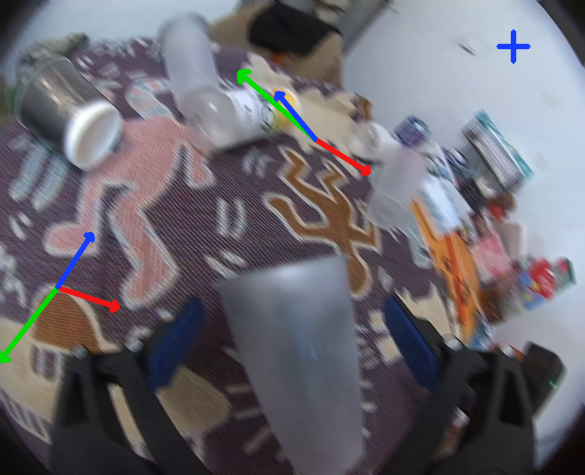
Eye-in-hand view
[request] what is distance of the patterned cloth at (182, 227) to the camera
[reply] 17cm
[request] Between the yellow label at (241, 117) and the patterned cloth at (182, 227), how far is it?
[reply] 11cm
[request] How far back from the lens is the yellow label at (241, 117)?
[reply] 19cm
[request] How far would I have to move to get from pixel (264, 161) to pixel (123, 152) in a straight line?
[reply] 16cm
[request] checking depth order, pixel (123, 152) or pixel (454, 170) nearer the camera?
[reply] pixel (123, 152)
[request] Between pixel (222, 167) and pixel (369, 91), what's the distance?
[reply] 139cm
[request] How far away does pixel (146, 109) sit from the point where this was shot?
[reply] 20cm
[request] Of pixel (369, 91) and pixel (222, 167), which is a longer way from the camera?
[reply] pixel (369, 91)
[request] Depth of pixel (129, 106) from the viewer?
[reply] 19cm
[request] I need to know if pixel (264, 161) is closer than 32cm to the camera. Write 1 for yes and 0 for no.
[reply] 1
